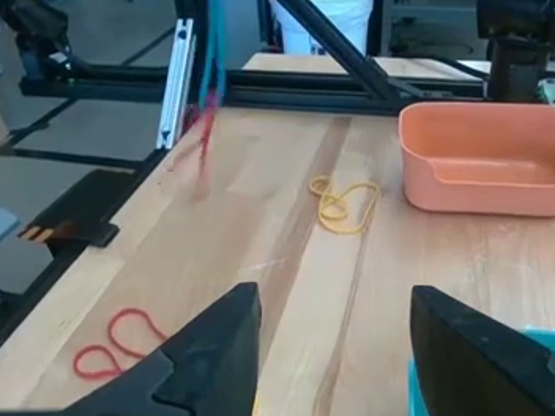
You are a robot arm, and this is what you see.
Quick one: depth of point (278,60) (cm)?
Answer:
approx. 76.1 centimetres
Quick one: depth of point (369,364) (cm)?
Answer:
approx. 31.9 centimetres
Quick one: depth of point (327,267) (cm)?
Answer:
approx. 39.4 centimetres
Quick one: depth of point (119,130) (cm)?
Answer:
approx. 250.7 centimetres
Quick one: depth of point (301,325) (cm)?
Answer:
approx. 34.9 centimetres
